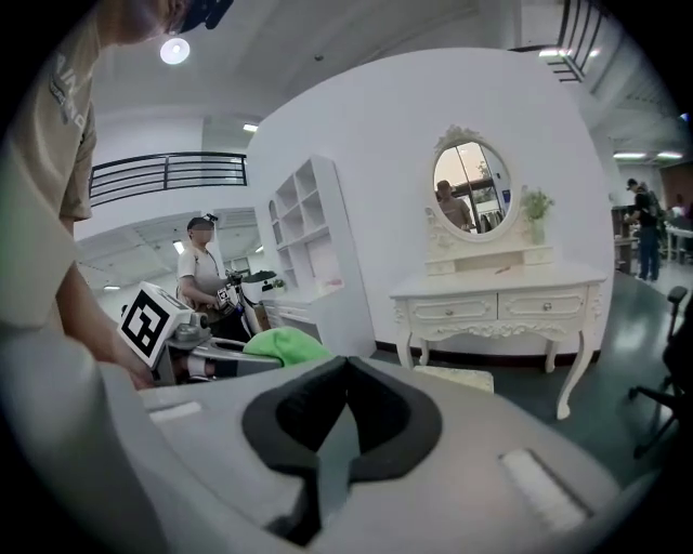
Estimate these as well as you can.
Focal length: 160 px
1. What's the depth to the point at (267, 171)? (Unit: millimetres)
The depth is 2222 mm.
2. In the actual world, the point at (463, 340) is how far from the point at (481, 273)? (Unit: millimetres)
They're about 640 mm apart.
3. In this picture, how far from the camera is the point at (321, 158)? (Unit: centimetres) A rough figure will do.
Roughly 134 cm.
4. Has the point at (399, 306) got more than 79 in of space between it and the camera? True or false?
false
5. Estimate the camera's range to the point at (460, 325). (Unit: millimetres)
About 663 mm.
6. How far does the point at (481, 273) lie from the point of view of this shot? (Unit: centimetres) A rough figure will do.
Roughly 74 cm from the viewpoint.
